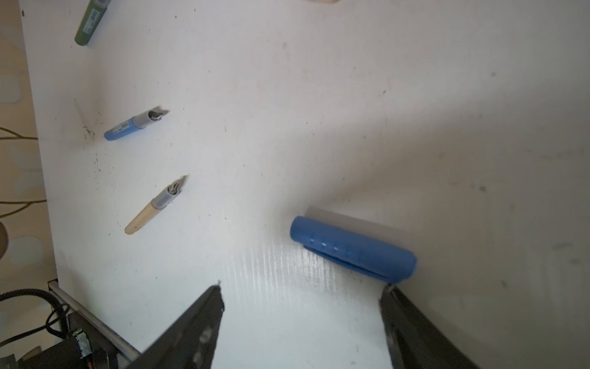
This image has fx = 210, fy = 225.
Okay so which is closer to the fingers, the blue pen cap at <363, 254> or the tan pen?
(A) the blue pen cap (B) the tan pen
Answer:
(A) the blue pen cap
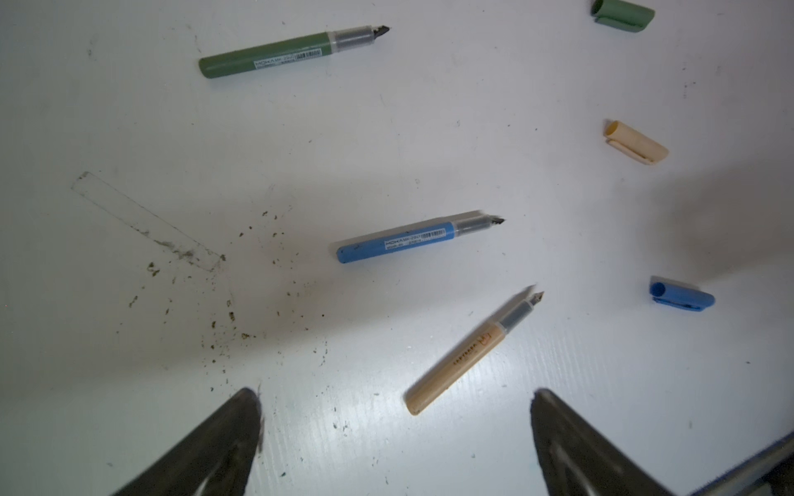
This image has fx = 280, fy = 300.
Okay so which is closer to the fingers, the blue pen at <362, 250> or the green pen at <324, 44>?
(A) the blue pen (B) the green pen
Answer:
(A) the blue pen
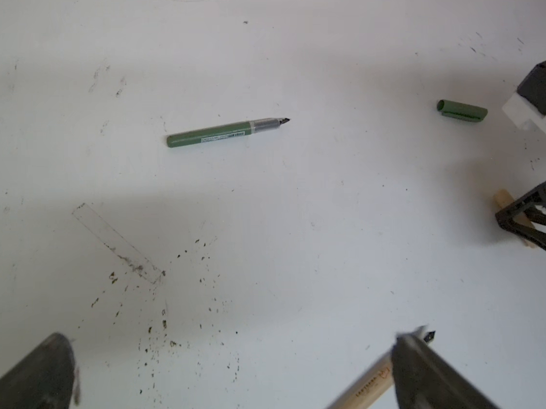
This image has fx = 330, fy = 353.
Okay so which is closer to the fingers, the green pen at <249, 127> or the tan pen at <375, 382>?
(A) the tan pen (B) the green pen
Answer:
(A) the tan pen
